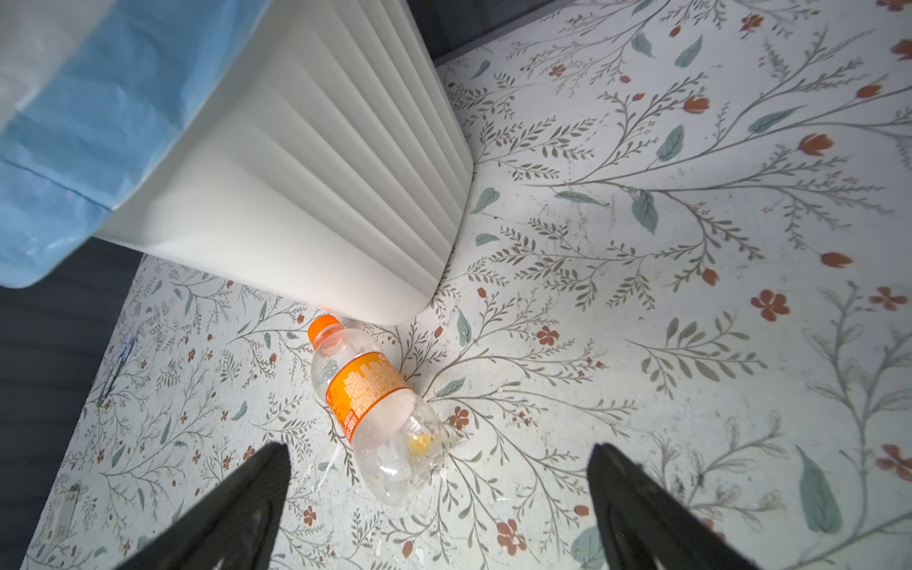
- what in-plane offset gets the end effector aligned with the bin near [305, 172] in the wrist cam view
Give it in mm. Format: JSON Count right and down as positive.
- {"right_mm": -60, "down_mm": -62}
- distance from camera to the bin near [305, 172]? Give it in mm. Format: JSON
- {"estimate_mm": 147}
